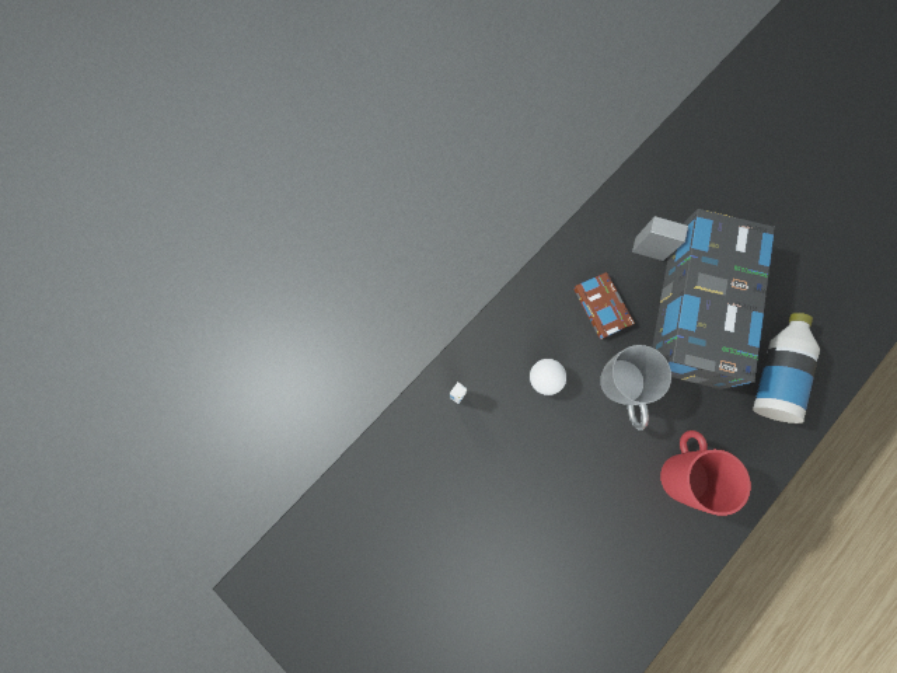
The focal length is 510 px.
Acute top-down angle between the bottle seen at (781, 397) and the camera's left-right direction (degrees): 69
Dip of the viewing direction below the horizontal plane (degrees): 77
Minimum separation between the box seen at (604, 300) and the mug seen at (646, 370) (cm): 3.8
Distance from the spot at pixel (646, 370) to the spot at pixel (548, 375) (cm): 16.8
